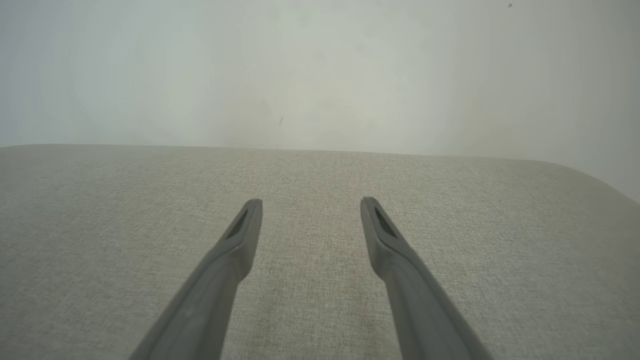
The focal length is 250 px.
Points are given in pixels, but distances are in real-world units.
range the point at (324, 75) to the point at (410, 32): 15.5cm
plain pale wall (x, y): (320, 75)
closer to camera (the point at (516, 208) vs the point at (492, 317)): the point at (492, 317)
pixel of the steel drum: steel drum not found
